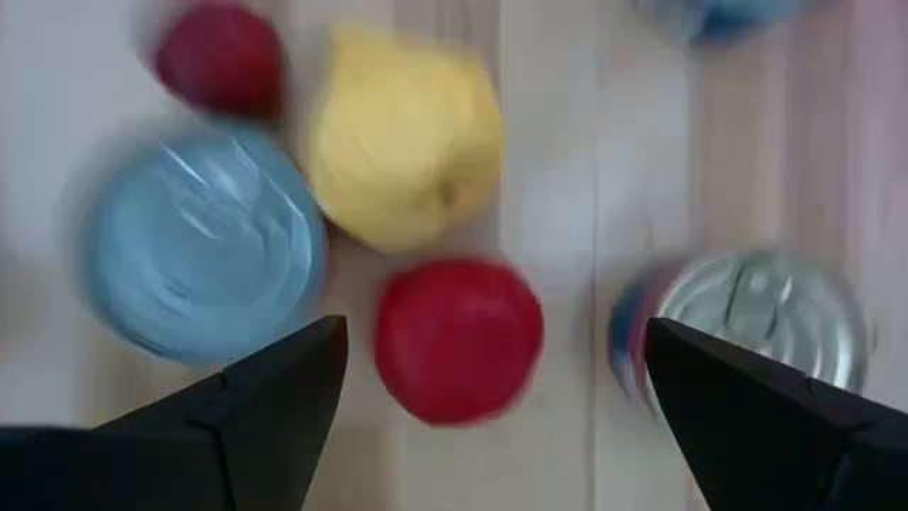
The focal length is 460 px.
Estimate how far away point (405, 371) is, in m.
0.15
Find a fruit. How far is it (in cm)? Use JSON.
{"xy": [458, 328], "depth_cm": 15.3}
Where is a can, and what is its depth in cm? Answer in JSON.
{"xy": [758, 297], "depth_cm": 17.5}
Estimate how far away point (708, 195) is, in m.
0.21
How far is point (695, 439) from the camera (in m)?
0.09
